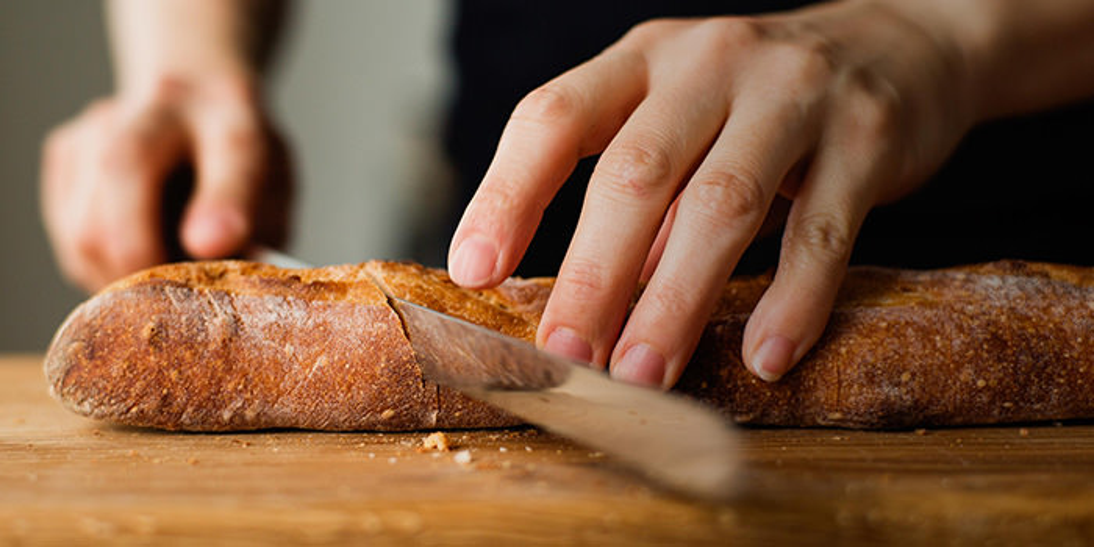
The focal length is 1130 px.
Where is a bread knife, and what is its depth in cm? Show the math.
Position in the image: (571, 399)
Endpoints: (247, 253), (735, 474)
Size in the image = sqrt((735 - 247)^2 + (474 - 253)^2) = 536 px
Actual size ≈ 17.0 cm
Distance from the camera = focal length * actual size / size in the image = 1130 * 17.0 / 536 = 35.8 cm
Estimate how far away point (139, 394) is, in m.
0.42
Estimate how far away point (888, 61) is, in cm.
49.8
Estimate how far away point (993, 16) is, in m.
0.54
